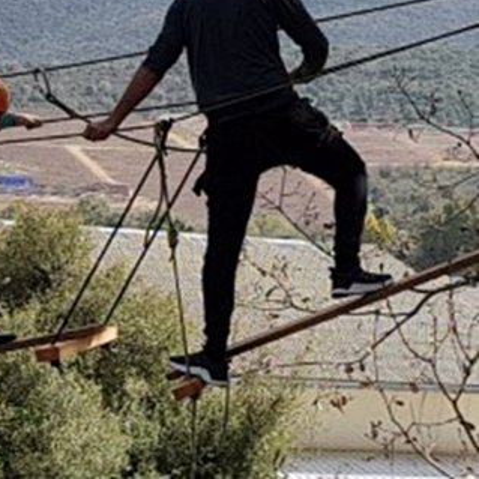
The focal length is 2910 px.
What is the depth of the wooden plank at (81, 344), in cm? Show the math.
Edges: (37, 360), (118, 333)
Physical size ≈ 26.6 cm
Apparent size = √((118 − 37)² + (360 − 333)²) = 85 px
Depth = focal length × physical size / apparent size = 2910 × 26.6 / 85 = 910.7 cm
